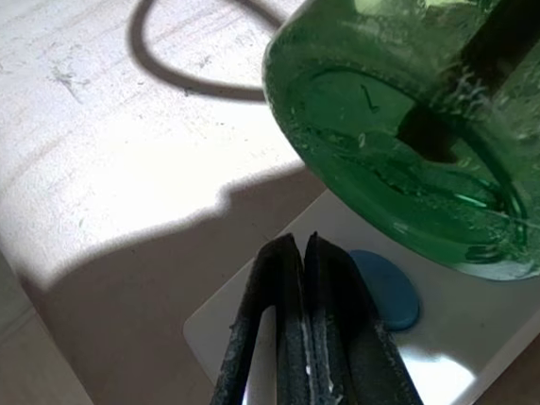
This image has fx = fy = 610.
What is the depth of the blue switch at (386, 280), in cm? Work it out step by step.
Real span: about 1.8 cm
Opposite edges: (372, 252), (410, 329)
Span in the image = sqrt((410 - 372)^2 + (329 - 252)^2) = 86 px
Distance = focal length * real span / span in the image = 610 * 1.8 / 86 = 12.8 cm
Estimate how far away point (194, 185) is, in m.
0.19
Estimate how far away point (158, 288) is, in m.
0.18
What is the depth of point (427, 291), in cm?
13.2
